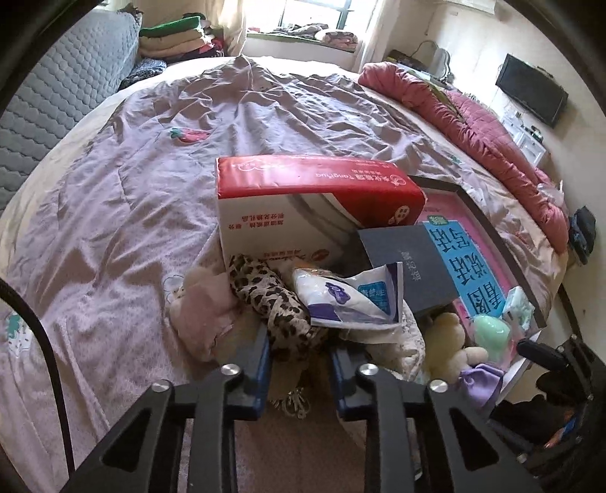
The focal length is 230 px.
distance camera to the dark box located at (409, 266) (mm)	160
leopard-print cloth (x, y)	(273, 300)
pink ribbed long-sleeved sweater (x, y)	not in the image
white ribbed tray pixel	not found
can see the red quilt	yep
